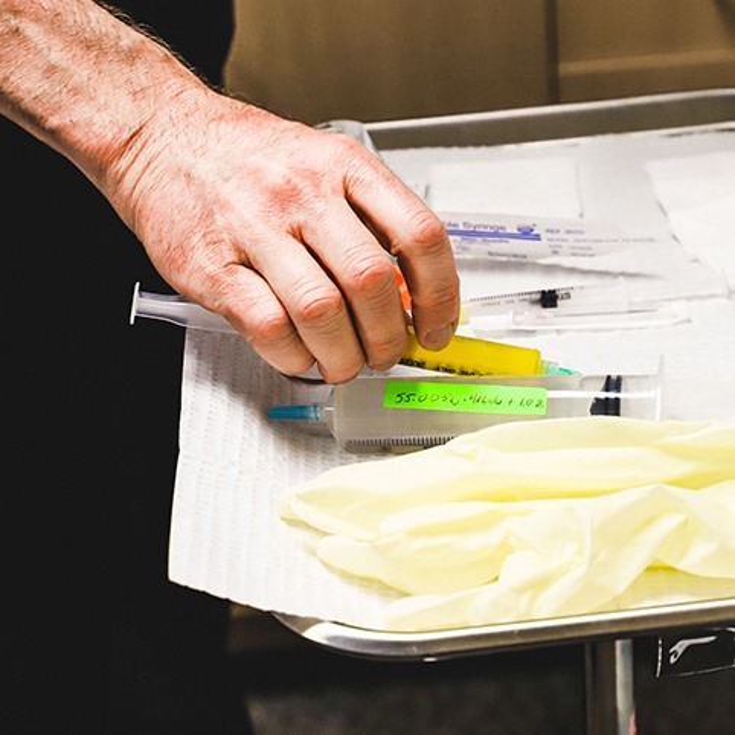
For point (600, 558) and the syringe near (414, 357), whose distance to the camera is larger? the syringe near (414, 357)
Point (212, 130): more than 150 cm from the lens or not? no
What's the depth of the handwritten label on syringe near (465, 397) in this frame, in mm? ~776 mm
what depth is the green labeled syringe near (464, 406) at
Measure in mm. ~774 mm
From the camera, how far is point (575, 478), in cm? ~71.7 cm
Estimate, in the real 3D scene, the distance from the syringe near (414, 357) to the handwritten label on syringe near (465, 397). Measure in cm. ~3.3 cm
